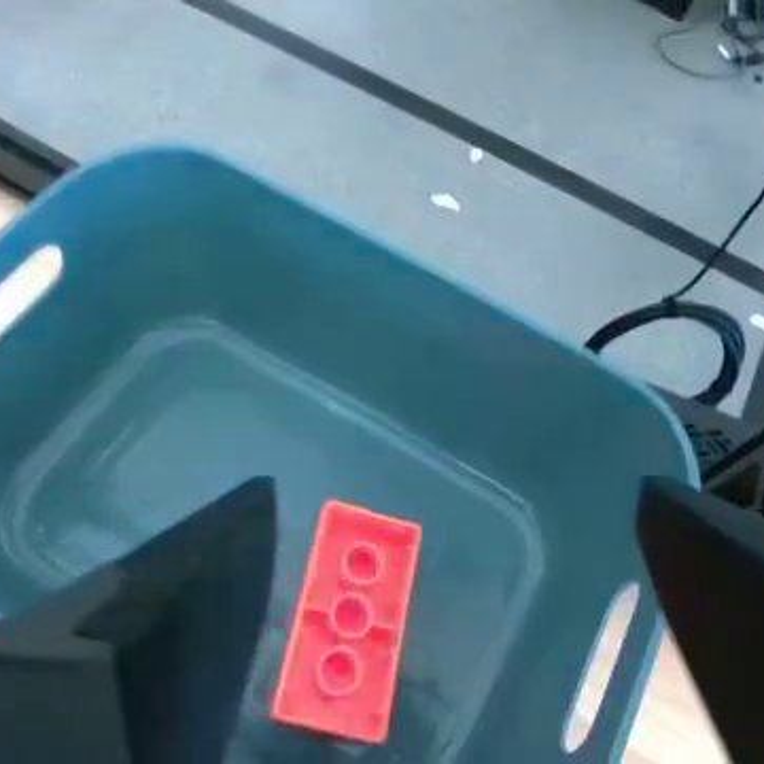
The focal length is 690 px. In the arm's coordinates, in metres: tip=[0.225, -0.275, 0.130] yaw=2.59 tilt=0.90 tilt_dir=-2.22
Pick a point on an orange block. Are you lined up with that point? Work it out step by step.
Orange block: pixel (344, 616)
Spot straight below the gripper: (384, 626)
Error right in the picture ≈ -0.011 m
Error up in the picture ≈ 0.003 m
Picture right, in the arm's axes = (cos(yaw), sin(yaw)) = (cos(2.59), sin(2.59)) = (-0.852, 0.524)
Picture up, in the arm's axes = (-sin(yaw), cos(yaw)) = (-0.524, -0.852)
Move = error right × picture right + error up × picture up = -0.011 × (-0.852, 0.524) + 0.003 × (-0.524, -0.852) = (0.008, -0.008) m
Target = tip + move = (0.225, -0.275) + (0.008, -0.008) = (0.233, -0.283) m
Distance to move = √(0.008² + (-0.008)²) = 0.011 m
Lined up (within 0.02 m)? 0.011 < 0.02, so yes
